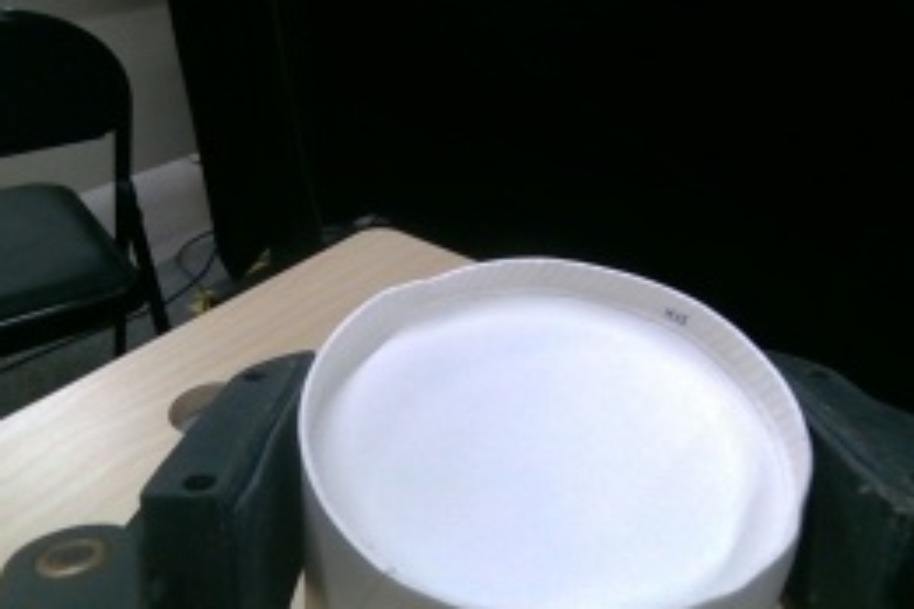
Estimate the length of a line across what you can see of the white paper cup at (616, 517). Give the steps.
Real size ≈ 4.9 cm
Edge pixels: (309, 517), (800, 517)
Size in pixels = 800 − 309 = 491 px
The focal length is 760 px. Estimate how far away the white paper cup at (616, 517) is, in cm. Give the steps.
Distance from the camera = focal length × real size / size in pixels = 760 × 4.9 / 491 = 7.6 cm
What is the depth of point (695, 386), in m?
0.089
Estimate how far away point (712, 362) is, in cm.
9.1
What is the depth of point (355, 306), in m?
0.548
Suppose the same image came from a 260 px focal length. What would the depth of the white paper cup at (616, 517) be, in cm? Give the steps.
Distance from the camera = focal length × real size / size in pixels = 260 × 4.9 / 491 = 2.6 cm
